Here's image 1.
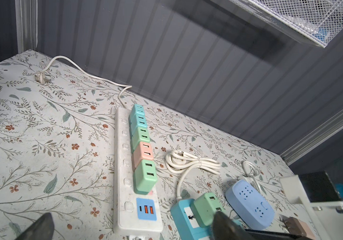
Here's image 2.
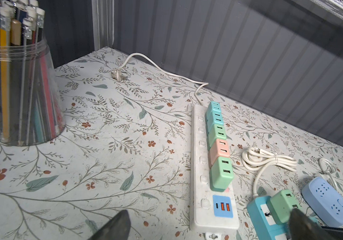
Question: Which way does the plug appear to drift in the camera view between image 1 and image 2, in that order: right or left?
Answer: right

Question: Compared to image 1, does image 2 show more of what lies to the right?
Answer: no

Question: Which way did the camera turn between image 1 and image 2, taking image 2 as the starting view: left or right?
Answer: right

